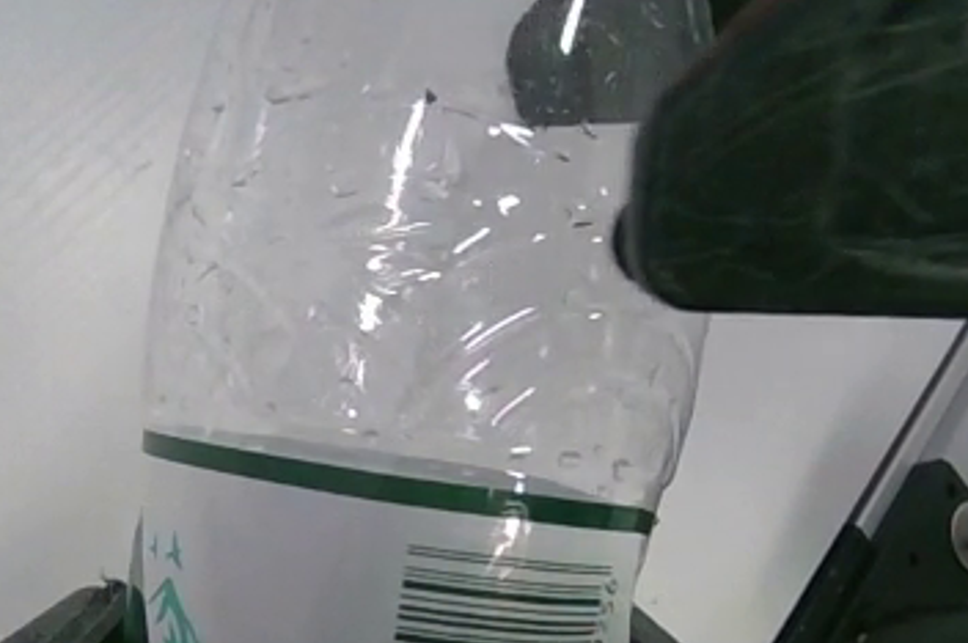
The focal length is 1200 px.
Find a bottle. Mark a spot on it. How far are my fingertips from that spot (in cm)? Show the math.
Where the fingertips would meet: pixel (360, 610), depth ≈ 14.9 cm
Bottle: pixel (419, 369), depth ≈ 10.6 cm
Forward = object depth - fingertip depth = 10.6 - 14.9 = -4.3 cm
Right of the fingertips ≈ 0.7 cm
Down from the fingertips ≈ -2.6 cm
Total distance = sqrt(forward^2 + right^2 + down^2) = sqrt((-4.3)^2 + 0.7^2 + (-2.6)^2) = 5.1 cm
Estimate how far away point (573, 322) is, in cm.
11.1
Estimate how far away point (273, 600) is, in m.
0.104
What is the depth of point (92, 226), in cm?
33.7
